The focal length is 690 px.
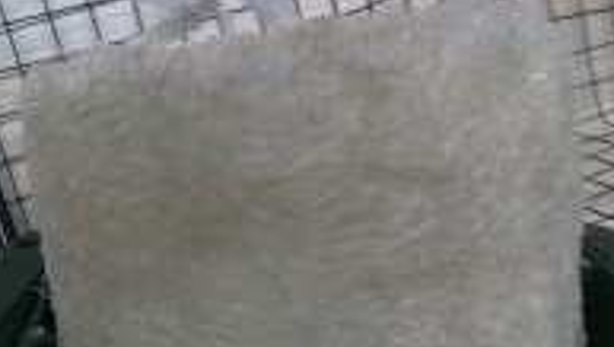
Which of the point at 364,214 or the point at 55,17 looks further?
the point at 55,17

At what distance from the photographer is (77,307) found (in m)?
0.070

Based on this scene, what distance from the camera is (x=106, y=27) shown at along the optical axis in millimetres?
214

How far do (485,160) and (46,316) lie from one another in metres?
0.053

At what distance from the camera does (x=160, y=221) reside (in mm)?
65

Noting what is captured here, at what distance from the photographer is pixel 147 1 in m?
0.215

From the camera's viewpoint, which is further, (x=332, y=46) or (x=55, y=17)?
(x=55, y=17)

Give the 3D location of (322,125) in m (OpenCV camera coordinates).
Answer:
(0.001, -0.004, 0.063)

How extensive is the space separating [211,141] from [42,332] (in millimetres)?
34

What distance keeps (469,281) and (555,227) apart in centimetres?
1.2

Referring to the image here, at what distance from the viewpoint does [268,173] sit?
6.3 centimetres

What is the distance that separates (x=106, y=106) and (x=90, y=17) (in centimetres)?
16.1

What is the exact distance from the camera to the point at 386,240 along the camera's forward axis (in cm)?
6.5

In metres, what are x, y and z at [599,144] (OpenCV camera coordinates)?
(0.111, -0.010, 0.273)

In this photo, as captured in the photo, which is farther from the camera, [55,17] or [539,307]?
[55,17]

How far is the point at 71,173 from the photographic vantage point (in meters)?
0.067

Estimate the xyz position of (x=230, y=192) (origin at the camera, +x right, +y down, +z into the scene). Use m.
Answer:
(-0.007, 0.002, 0.064)

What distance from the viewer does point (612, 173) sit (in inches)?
10.91

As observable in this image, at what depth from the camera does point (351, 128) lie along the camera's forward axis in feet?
0.206
